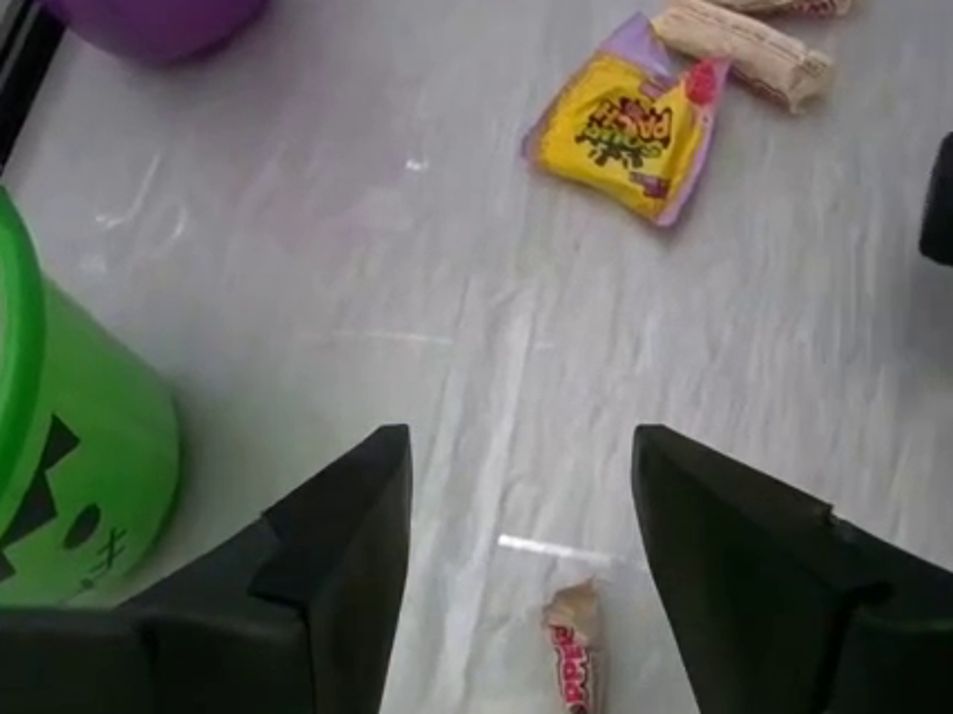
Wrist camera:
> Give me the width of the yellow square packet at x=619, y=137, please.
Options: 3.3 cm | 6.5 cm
6.5 cm
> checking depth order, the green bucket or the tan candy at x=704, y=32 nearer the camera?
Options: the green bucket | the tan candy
the green bucket
